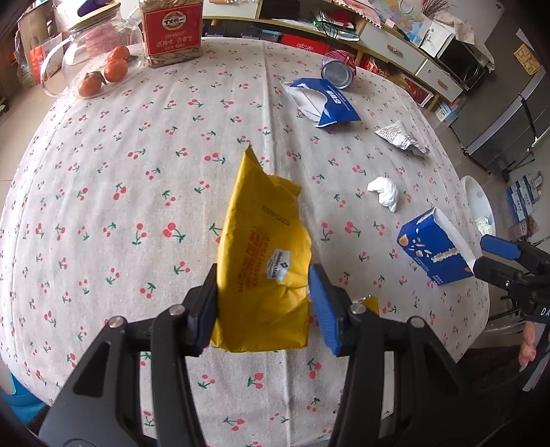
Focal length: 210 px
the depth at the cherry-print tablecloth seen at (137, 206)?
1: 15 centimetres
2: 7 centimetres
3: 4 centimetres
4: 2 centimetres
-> 1
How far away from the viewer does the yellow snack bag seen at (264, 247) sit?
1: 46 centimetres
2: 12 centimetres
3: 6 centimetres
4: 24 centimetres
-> 2
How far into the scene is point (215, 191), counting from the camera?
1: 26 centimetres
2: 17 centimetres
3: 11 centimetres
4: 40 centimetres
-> 2
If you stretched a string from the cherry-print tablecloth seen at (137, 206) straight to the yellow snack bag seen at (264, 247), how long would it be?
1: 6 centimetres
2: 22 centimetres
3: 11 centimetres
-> 3
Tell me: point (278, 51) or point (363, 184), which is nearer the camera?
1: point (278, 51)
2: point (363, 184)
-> 2
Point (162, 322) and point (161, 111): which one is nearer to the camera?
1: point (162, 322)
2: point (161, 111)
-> 1
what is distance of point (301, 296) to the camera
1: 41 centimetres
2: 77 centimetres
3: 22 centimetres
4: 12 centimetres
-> 4
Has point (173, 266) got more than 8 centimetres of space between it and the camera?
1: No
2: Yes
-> 2
